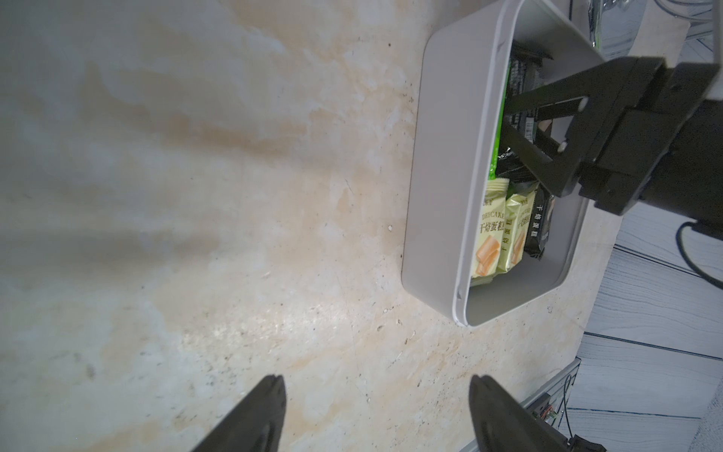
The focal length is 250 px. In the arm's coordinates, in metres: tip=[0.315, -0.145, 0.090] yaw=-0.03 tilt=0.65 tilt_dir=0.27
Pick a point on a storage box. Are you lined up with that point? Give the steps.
Storage box: at (465, 60)
Spot straight below the gripper: (294, 293)
Gap right in the picture ≈ 0.093 m
Gap up in the picture ≈ 0.121 m
Picture right, in the arm's axes = (cos(yaw), sin(yaw)) = (cos(-0.03), sin(-0.03)) = (1.000, -0.030)
Picture up, in the arm's axes = (-sin(yaw), cos(yaw)) = (0.030, 1.000)
Move = gap right * picture right + gap up * picture up = 0.093 * (1.000, -0.030) + 0.121 * (0.030, 1.000) = (0.097, 0.118) m
New position = tip + move = (0.315, -0.145) + (0.097, 0.118) = (0.412, -0.027) m
Length of the move = sqrt(0.097^2 + 0.118^2) = 0.153 m
Lined up (within 0.02 m)? 0.153 >= 0.02, so no
